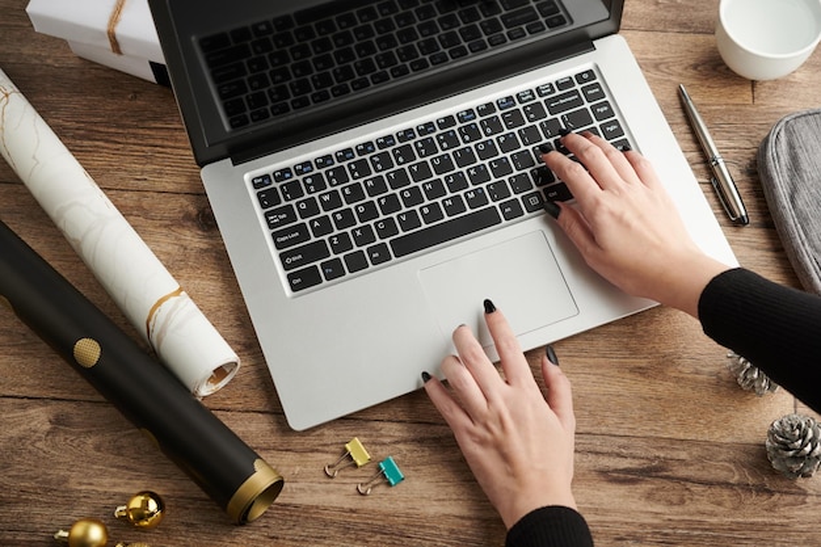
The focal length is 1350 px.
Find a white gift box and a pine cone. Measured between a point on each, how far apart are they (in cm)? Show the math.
White gift box: pixel (122, 63), depth ≈ 117.2 cm
Pine cone: pixel (750, 375), depth ≈ 107.2 cm
Difference in the image plane ≈ 58.4 cm
Depth difference = 117.2 − 107.2 = 10.0 cm
Straight-line distance = √(difference in the image plane² + depth difference²) = √(58.4² + 10.0²) = 59.2 cm
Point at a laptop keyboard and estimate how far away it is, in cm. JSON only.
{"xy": [426, 181], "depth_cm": 112.1}
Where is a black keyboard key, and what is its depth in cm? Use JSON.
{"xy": [445, 231], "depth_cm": 110.7}
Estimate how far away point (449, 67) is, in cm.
113.7
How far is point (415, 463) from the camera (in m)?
1.07
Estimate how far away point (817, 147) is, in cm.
114.6
